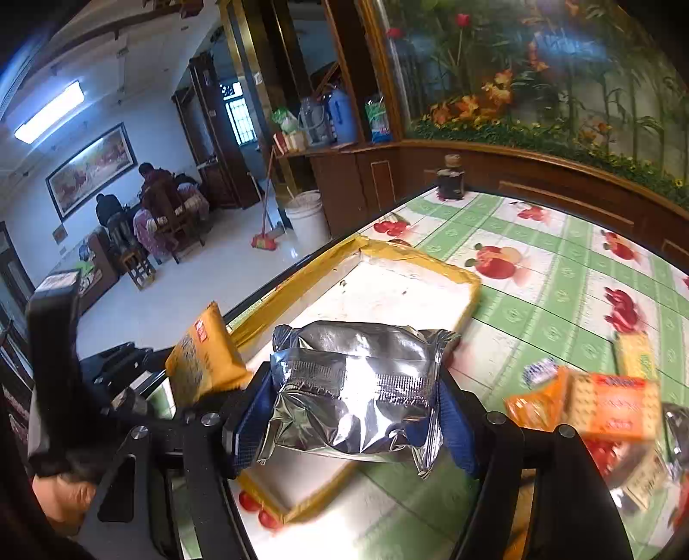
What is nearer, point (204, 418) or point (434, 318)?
point (204, 418)

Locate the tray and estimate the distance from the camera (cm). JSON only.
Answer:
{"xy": [469, 279], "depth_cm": 26.7}

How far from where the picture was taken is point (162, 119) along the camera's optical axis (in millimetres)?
3014

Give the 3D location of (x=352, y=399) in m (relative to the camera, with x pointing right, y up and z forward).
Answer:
(0.000, -0.041, 0.101)

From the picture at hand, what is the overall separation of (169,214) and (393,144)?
2526mm

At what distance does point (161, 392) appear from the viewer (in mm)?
274

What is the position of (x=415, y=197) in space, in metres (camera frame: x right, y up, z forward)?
(0.136, 0.212, 0.527)

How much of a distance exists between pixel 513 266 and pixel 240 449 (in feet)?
1.205

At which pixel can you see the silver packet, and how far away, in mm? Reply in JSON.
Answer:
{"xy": [358, 387], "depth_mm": 104}

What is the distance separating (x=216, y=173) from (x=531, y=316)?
4.237 m

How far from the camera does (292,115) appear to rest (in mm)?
1575

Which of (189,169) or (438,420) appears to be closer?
(438,420)

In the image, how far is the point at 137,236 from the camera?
8.026ft

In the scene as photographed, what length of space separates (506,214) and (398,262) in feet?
0.888

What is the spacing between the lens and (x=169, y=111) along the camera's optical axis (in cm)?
302.2

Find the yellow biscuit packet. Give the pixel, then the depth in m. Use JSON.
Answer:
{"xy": [202, 362], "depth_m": 0.161}

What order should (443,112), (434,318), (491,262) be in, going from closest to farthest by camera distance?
(434,318), (491,262), (443,112)

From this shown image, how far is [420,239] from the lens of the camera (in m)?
0.409

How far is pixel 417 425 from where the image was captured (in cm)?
9.6

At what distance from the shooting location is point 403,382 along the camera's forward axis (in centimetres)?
10.5
